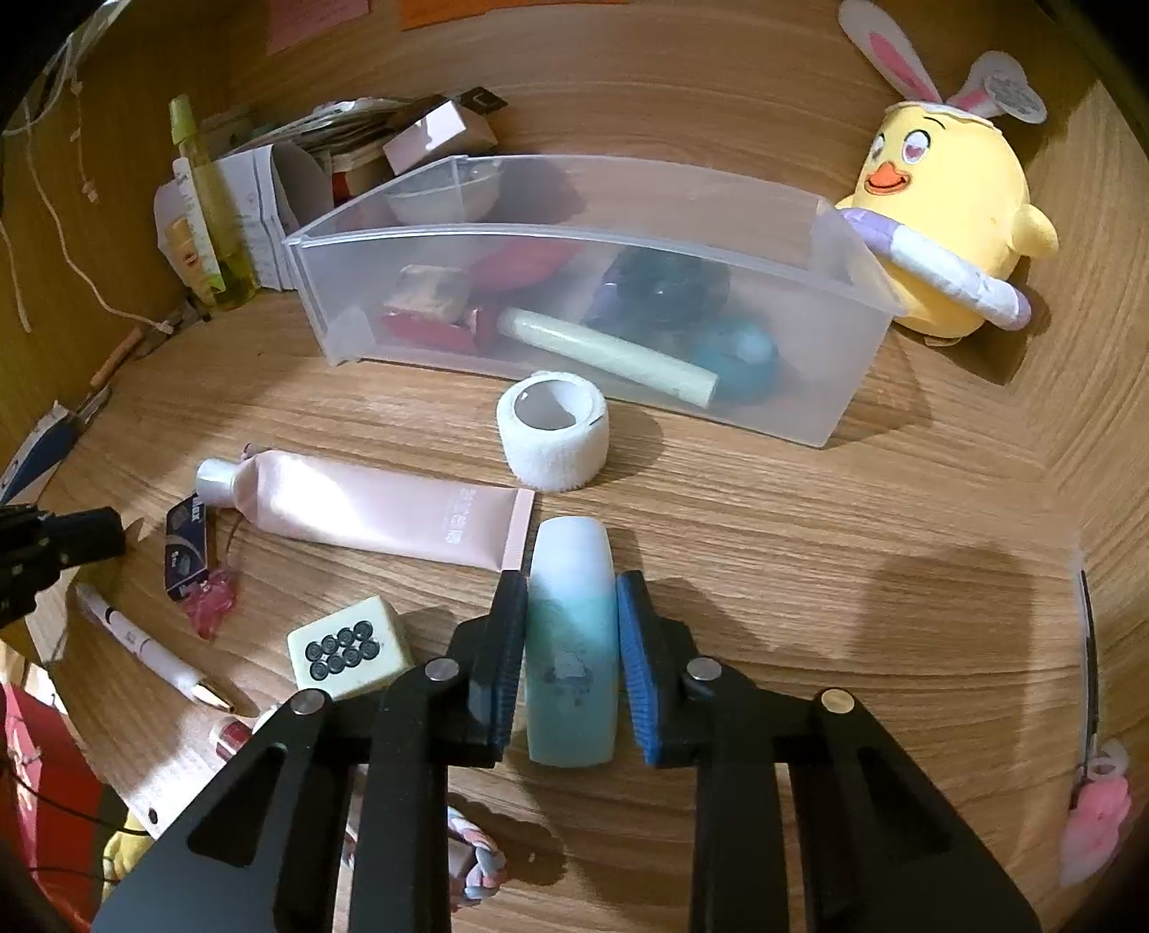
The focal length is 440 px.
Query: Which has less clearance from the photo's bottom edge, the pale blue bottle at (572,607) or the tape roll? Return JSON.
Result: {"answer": "the pale blue bottle"}
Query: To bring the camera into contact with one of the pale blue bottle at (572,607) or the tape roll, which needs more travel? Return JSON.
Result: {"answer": "the tape roll"}
